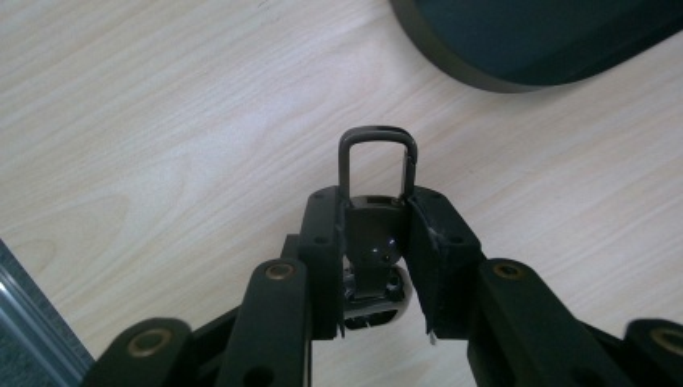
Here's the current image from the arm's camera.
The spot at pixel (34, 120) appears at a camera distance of 7.3 inches.
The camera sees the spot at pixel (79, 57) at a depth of 7.2 inches.
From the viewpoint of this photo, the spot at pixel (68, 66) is 7.2 inches away.
